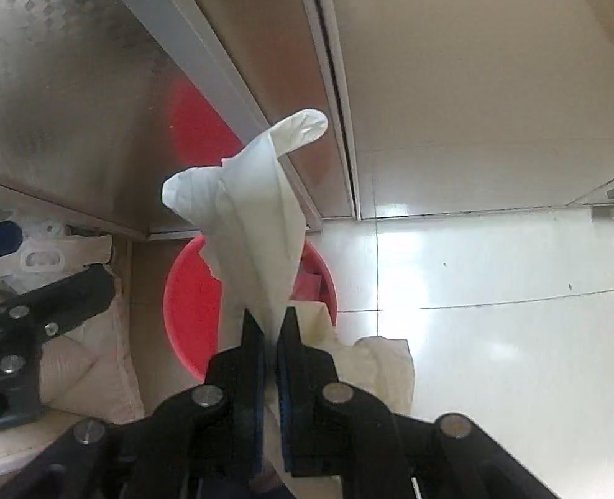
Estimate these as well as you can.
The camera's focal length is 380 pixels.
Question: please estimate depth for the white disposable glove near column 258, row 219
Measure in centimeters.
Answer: 10.8

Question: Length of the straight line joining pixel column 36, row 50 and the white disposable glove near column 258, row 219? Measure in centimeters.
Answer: 15.0

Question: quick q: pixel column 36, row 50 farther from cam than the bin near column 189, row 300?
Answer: no

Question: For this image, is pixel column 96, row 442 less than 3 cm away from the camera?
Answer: no

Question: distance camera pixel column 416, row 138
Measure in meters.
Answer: 0.293

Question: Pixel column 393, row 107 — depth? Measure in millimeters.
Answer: 240

